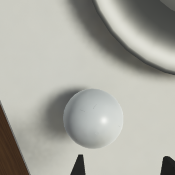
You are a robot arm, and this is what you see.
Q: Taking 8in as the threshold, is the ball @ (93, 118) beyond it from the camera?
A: no
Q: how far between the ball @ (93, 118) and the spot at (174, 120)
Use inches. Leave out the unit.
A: 3.4
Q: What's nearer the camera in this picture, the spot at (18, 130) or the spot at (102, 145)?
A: spot at (102, 145)
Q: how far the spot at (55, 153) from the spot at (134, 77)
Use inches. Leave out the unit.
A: 3.6
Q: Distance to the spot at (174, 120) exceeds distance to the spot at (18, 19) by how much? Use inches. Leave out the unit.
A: 1.6
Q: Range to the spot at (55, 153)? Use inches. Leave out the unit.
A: 8.2
